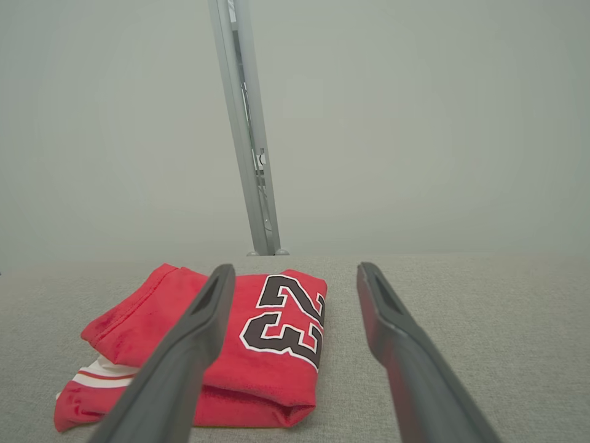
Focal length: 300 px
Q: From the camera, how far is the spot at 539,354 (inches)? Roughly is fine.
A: Approximately 10 inches.
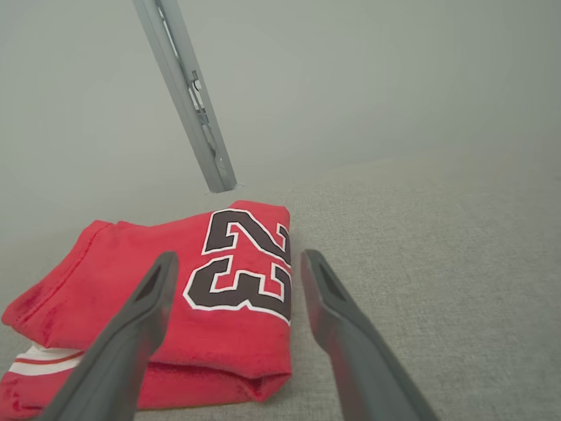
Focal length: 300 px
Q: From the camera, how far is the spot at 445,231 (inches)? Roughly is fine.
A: Approximately 10 inches.
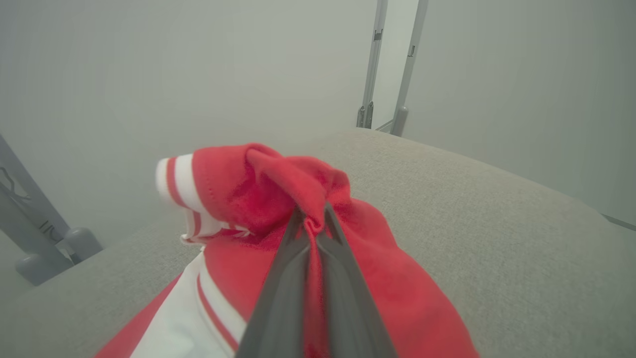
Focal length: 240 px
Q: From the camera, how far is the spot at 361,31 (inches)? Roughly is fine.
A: Approximately 33 inches.
